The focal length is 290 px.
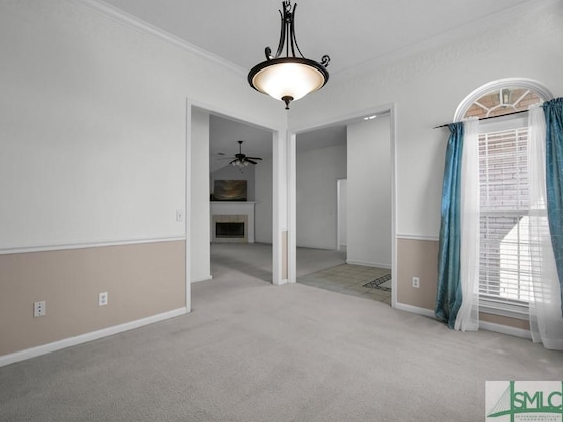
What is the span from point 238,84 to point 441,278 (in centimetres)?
335

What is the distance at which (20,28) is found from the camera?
7.11ft

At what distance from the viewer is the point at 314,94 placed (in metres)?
4.29

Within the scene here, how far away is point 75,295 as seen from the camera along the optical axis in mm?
2448

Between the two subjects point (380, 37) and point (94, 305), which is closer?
point (94, 305)

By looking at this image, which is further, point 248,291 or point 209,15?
point 248,291

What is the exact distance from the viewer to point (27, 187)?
219cm

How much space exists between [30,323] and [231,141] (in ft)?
20.2

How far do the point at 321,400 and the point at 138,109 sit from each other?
2.95 m

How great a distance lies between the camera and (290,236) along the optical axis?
4.73 m

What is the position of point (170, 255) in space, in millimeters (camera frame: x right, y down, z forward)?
(-1223, 486, 3149)

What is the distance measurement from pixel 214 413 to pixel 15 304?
1784 millimetres

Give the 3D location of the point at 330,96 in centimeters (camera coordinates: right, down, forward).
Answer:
(69, -162, 415)

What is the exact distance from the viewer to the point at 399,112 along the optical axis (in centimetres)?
350

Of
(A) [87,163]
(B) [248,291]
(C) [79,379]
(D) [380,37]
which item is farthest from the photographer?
(B) [248,291]

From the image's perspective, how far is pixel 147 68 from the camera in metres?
2.93

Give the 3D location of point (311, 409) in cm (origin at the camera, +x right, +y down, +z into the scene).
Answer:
(17, 115, 171)

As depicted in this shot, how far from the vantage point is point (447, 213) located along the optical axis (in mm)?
3036

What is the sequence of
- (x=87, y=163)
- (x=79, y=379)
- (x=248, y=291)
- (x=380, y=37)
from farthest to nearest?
(x=248, y=291)
(x=380, y=37)
(x=87, y=163)
(x=79, y=379)

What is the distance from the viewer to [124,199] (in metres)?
2.75

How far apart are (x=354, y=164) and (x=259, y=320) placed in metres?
4.52

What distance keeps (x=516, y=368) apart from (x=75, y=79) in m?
4.20
